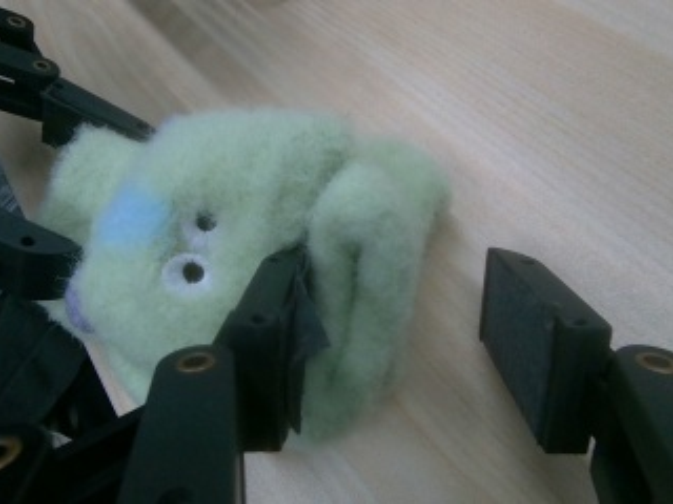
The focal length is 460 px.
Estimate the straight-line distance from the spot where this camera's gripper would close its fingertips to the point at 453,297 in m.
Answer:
0.02

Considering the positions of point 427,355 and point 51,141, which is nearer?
point 427,355

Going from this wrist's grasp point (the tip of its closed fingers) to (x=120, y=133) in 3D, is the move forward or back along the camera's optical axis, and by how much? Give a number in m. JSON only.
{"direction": "forward", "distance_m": 0.037}

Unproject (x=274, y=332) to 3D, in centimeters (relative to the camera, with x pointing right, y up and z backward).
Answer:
(-0.9, -1.2, -7.0)

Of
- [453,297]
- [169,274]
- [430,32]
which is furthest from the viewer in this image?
[430,32]

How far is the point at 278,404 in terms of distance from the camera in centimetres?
7.2

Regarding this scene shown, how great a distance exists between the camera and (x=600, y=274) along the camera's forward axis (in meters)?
0.11

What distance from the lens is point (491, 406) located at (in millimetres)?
110

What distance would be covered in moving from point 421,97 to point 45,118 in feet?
0.41

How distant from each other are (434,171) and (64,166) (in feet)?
0.35

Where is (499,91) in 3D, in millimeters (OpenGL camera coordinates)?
(49, 49, -136)

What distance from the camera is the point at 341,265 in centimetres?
9.9

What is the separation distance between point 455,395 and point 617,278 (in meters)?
0.05

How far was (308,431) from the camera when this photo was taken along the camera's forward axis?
12.2 centimetres

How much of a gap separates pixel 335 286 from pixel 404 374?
0.04 meters

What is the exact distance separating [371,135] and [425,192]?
36mm

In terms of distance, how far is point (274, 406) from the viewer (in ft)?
0.23

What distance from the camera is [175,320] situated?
10.0 cm

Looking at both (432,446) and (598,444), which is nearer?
(598,444)

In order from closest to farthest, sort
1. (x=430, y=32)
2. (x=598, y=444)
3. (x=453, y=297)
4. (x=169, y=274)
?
(x=598, y=444) → (x=169, y=274) → (x=453, y=297) → (x=430, y=32)

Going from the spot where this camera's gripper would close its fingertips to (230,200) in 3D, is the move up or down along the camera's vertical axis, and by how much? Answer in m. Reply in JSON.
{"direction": "up", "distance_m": 0.019}

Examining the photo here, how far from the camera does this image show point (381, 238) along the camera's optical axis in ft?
0.34

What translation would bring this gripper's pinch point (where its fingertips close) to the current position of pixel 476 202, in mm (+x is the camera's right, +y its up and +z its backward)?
(26, 20, -16)

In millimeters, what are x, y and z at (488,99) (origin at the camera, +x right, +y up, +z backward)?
(46, 46, -136)

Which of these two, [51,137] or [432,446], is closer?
[432,446]

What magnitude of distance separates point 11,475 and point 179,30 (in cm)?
19.6

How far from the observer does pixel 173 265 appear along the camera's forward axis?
10.3 cm
